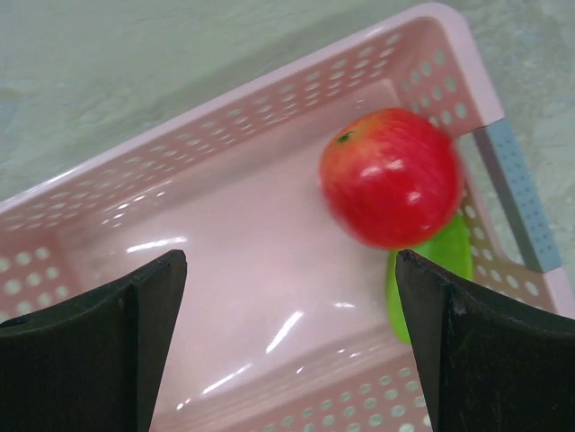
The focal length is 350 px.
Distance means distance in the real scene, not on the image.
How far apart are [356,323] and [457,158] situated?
13.8 cm

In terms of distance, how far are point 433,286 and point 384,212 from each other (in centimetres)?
7.5

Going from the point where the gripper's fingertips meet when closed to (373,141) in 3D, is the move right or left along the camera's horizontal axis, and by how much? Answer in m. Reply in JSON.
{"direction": "right", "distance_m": 0.042}

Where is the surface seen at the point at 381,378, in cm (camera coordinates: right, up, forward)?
(6.2, -11.1, 24.6)

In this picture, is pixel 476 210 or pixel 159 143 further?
pixel 476 210

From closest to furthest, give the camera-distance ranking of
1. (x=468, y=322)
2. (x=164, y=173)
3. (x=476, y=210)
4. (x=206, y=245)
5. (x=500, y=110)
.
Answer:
1. (x=468, y=322)
2. (x=500, y=110)
3. (x=476, y=210)
4. (x=164, y=173)
5. (x=206, y=245)

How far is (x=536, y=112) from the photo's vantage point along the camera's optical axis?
9.69 inches

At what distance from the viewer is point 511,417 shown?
0.074m

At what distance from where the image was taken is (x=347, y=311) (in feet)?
0.852

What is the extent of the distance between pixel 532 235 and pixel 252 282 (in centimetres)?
17.5

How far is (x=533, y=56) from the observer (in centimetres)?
24.4

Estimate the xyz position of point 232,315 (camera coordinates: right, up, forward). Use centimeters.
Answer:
(-4.5, -7.0, 26.1)

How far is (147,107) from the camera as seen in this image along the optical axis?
250 mm

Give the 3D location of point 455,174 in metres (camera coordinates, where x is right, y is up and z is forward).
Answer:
(0.084, 0.024, 0.182)

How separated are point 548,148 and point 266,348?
0.821 ft

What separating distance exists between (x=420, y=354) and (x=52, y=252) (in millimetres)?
249

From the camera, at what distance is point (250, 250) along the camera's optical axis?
25.6cm

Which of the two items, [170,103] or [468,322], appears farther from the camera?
[170,103]

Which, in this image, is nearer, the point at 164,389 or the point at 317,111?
the point at 317,111

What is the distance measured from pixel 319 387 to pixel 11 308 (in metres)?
0.206

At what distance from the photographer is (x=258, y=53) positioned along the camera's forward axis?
246 mm

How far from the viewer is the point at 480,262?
0.228 meters

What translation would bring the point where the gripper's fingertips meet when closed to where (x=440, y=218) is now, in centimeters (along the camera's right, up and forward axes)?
(7.8, 1.7, 3.3)

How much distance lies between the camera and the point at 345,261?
0.256m

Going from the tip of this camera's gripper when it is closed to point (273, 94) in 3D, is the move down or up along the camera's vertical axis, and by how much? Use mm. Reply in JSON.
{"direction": "up", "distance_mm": 81}

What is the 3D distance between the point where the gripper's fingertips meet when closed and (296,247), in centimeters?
10.6

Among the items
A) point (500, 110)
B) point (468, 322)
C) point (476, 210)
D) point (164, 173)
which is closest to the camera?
point (468, 322)
